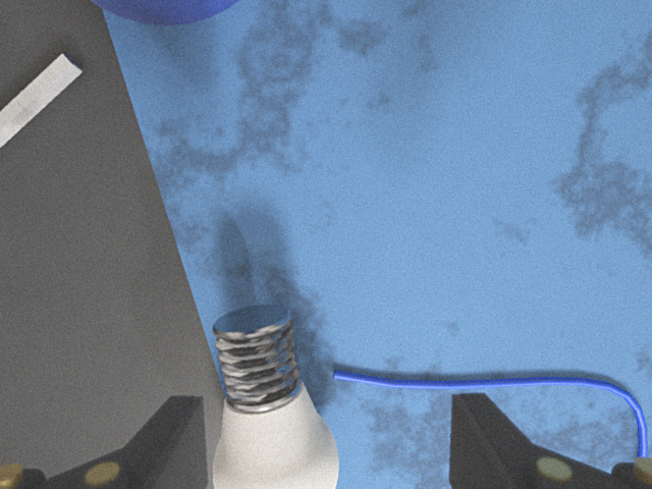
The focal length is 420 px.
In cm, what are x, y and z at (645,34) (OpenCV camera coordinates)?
(10.9, -7.2, 14.3)

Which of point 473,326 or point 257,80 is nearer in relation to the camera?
point 257,80

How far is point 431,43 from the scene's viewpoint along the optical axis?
0.140 meters

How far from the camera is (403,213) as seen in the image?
15.1 cm

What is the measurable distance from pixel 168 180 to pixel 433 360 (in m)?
0.119

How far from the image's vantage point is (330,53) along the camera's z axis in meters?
0.139

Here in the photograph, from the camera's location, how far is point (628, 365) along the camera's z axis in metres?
0.167

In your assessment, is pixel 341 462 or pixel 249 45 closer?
pixel 249 45

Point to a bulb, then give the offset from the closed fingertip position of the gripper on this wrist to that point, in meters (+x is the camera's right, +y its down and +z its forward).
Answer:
(268, 408), offset (-0.018, 0.006, 0.032)

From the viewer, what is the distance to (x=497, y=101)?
5.71 inches

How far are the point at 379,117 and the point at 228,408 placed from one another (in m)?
0.108

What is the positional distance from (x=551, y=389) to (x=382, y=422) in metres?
0.069

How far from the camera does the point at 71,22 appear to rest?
13.4cm

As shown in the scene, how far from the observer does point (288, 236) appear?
15.0cm

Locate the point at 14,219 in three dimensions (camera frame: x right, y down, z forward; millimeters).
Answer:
(-108, -9, 145)

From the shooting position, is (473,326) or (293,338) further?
(473,326)

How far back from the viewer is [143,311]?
0.504 ft

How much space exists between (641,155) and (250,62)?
143mm
